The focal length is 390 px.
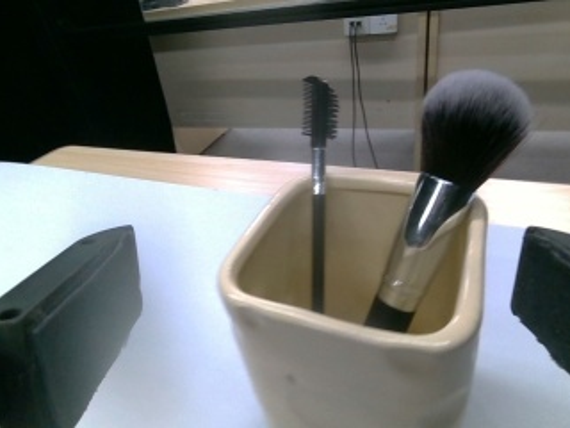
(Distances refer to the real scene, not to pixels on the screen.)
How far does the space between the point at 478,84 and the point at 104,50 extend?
4.663ft

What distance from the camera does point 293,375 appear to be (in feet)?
0.409

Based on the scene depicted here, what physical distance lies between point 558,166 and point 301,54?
103.4 cm

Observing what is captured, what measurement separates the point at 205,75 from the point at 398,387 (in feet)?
5.456

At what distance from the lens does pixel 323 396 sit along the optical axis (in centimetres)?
12.3

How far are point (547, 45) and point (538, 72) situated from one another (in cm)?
7.8

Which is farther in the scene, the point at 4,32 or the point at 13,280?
the point at 4,32

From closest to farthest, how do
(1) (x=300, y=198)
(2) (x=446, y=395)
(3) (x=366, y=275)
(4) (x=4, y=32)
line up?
(2) (x=446, y=395) → (1) (x=300, y=198) → (3) (x=366, y=275) → (4) (x=4, y=32)

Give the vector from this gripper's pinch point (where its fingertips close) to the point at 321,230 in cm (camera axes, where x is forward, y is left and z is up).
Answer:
(5.6, -0.6, -0.1)

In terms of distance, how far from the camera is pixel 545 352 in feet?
0.667

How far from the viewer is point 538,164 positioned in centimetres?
144.1

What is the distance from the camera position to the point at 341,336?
0.104m

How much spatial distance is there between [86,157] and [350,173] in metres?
0.532

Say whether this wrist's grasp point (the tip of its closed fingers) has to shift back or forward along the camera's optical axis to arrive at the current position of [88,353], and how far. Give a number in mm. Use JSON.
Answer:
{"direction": "back", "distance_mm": 42}

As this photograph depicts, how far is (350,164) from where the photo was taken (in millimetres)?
1583

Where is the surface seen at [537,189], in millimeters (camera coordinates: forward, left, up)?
(352, -232, 22)

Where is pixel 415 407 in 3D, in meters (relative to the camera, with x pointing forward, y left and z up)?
(0.109, -0.037, -0.055)

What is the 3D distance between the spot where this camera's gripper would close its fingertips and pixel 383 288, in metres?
0.052

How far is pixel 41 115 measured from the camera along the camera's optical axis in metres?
1.389

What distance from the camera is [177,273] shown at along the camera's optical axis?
11.86 inches

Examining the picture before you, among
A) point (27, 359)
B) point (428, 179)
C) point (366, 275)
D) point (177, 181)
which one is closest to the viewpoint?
point (27, 359)

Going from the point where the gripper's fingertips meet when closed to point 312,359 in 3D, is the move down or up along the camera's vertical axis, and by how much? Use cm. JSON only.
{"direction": "down", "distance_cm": 3.7}

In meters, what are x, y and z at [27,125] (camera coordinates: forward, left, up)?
(1.346, 0.895, 0.307)

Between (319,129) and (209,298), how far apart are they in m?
0.159

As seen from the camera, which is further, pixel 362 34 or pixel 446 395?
pixel 362 34

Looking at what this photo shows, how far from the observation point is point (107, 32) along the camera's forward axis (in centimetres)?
121.4

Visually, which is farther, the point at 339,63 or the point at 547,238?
the point at 339,63
